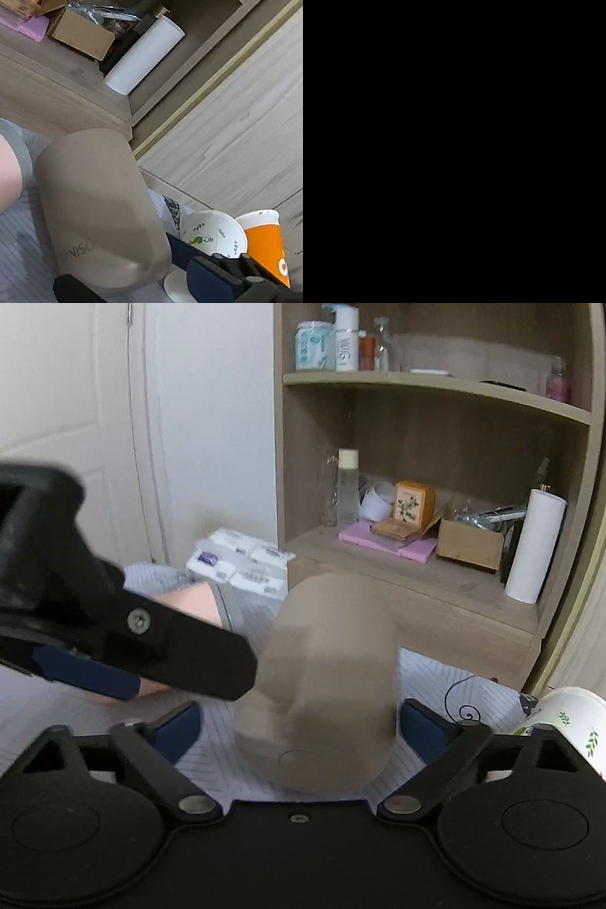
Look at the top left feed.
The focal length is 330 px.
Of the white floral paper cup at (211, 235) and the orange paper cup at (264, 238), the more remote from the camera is the orange paper cup.
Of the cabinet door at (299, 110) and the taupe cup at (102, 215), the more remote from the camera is the cabinet door.
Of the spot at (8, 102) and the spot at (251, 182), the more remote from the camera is the spot at (251, 182).
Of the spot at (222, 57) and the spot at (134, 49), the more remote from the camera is the spot at (134, 49).
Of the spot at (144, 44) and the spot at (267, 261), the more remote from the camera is the spot at (144, 44).
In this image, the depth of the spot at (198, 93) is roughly 52.6 cm.
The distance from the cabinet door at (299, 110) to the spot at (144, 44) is 30.2 cm.
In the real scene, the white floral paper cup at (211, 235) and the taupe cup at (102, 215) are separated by 13.5 cm, point to point.
